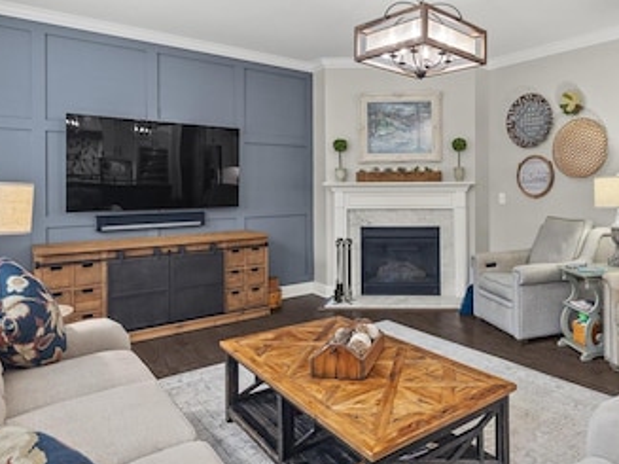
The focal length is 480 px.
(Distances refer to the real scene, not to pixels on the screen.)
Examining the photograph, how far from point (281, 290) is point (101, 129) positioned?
210 cm

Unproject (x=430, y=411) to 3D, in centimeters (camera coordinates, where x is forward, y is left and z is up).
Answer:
(160, -42, -59)

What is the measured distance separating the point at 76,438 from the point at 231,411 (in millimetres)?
951

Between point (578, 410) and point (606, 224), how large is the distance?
88.7 inches

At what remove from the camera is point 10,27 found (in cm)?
411

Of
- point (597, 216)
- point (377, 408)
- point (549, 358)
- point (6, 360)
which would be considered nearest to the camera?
point (377, 408)

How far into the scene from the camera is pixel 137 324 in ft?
14.0

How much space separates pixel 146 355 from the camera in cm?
384

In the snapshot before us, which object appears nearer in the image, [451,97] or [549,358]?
[549,358]

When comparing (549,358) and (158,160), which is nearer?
(549,358)

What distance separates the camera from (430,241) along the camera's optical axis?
491cm

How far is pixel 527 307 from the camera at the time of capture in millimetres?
3378

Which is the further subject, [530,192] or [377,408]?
[530,192]

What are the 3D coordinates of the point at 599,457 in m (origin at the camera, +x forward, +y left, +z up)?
(1.27, -0.82, -0.64)

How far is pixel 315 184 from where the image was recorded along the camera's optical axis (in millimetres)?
5374

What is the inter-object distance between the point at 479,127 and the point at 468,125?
15 cm

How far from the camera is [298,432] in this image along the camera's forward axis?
2.29 metres

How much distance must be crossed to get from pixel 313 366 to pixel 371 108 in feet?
11.6

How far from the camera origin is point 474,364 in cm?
306

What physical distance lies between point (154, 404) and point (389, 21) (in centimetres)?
183

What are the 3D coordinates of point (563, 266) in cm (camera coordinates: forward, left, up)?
(336, -193, -27)

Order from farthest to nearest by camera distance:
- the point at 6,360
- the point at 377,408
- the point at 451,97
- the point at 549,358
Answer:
the point at 451,97, the point at 549,358, the point at 6,360, the point at 377,408

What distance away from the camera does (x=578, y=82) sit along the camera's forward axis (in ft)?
13.0
